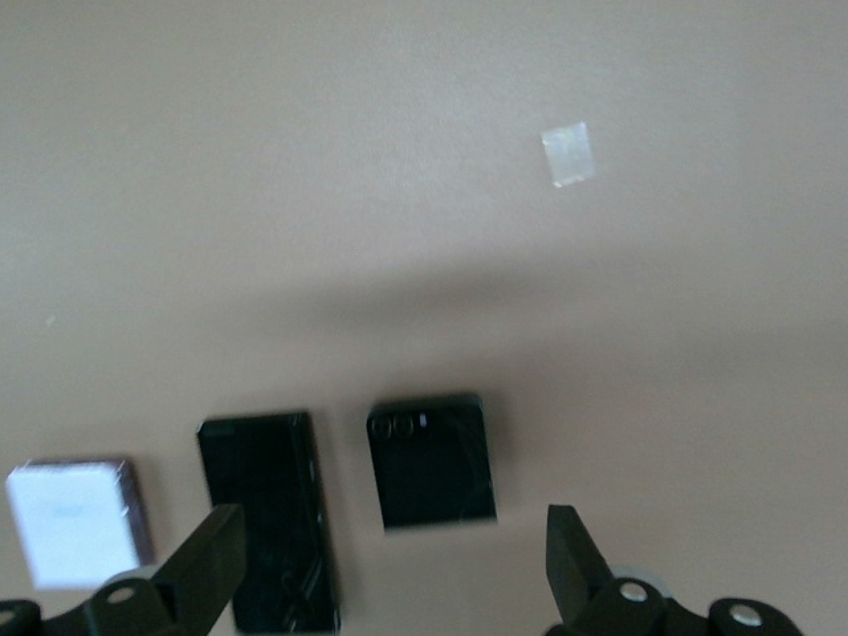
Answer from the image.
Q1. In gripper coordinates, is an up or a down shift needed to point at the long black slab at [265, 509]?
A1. down

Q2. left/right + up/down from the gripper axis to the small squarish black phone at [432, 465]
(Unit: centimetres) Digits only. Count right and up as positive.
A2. (1.3, -3.7)

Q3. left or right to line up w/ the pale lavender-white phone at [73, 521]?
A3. left

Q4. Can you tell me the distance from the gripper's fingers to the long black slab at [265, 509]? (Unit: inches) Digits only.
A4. 7.8

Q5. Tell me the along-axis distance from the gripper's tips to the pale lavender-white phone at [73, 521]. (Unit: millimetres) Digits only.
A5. 161

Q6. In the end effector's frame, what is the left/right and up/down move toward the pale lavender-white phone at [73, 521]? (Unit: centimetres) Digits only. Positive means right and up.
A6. (-22.1, -8.1)

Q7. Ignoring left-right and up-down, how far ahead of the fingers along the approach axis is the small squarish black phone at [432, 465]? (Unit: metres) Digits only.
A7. 0.145

